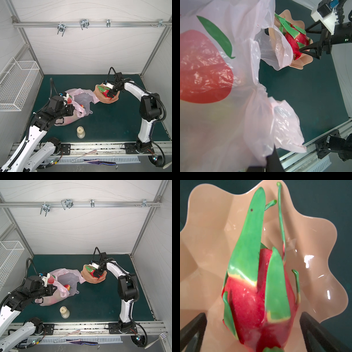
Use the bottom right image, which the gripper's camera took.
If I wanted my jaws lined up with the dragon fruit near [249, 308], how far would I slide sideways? left by 1 mm
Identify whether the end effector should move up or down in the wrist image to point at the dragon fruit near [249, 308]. up
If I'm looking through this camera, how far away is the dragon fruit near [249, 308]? about 81 mm
